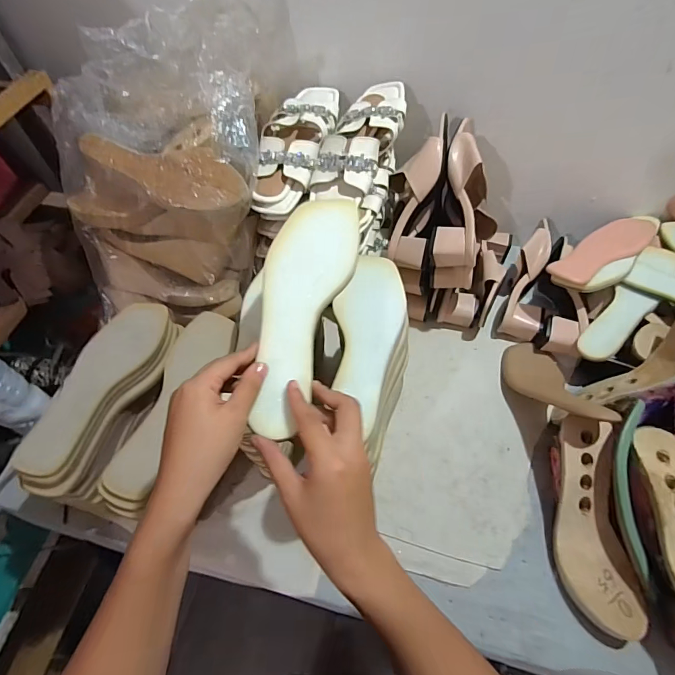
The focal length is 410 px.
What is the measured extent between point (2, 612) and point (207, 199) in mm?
724

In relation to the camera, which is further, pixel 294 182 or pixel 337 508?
pixel 294 182

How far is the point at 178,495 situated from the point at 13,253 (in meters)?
0.735

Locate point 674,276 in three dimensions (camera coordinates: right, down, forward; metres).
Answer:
(0.519, -0.094, 0.628)

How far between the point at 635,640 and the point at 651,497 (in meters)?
0.158

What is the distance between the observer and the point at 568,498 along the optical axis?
51.4 cm

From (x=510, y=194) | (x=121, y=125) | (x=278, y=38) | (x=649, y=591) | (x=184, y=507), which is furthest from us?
(x=510, y=194)

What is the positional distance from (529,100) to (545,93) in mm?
24

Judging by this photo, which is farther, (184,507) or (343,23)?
(343,23)

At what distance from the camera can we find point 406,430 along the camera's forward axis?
24.56 inches

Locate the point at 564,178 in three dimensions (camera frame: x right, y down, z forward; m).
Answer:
(0.393, -0.276, 0.706)

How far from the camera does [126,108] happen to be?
1.863 ft

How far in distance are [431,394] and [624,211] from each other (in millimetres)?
476

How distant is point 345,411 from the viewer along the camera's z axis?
1.019 ft

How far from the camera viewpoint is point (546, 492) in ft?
1.843

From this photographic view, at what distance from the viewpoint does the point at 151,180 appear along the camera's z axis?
19.99 inches

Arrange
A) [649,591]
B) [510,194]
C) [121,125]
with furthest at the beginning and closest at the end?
[510,194] → [121,125] → [649,591]

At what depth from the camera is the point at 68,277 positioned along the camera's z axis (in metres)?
0.791

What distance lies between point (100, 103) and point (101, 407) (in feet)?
1.370

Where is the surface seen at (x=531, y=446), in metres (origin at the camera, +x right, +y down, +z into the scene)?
(0.285, 0.160, 0.597)

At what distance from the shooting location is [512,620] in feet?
1.591

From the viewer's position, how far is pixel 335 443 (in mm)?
294

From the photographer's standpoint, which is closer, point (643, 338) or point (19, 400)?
point (643, 338)
